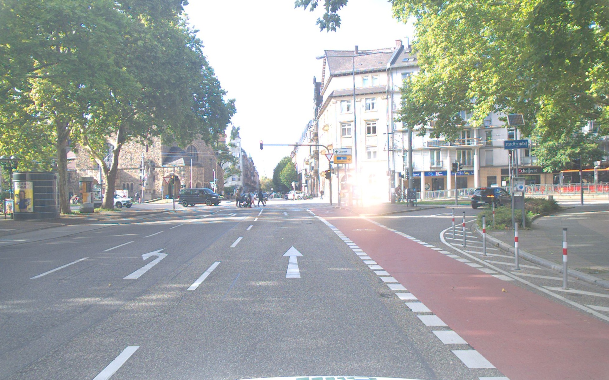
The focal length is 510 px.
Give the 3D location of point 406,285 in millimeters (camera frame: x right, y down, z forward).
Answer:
(1593, 1541, 8430)

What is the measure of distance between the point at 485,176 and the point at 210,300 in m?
73.9

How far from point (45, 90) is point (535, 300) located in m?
28.4

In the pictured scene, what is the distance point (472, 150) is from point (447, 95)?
148ft

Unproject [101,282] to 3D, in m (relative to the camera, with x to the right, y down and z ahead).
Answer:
(-3.49, 1.53, 8.59)

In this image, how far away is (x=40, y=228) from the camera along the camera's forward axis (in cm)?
2597

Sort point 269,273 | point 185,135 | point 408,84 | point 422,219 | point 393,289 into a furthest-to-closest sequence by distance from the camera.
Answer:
1. point 185,135
2. point 408,84
3. point 422,219
4. point 269,273
5. point 393,289

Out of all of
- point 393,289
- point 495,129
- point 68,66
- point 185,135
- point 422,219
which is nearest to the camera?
point 393,289

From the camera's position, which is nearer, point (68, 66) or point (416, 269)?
point (416, 269)

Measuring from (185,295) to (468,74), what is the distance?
26.4 m

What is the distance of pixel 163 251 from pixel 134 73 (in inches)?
832

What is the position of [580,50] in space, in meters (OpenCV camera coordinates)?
(5.20, -2.50, 9.81)

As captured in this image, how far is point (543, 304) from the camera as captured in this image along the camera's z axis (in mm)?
7004

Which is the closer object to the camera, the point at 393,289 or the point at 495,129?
the point at 393,289

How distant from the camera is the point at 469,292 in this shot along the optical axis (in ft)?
26.0

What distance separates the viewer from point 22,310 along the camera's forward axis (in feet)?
21.5

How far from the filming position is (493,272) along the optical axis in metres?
9.76

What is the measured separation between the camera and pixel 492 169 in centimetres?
7540

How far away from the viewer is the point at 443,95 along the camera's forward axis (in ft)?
97.4

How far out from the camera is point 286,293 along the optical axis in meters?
7.66

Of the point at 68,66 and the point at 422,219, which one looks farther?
the point at 422,219

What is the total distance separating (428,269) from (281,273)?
9.41 ft

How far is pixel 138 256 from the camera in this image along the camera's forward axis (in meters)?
12.2
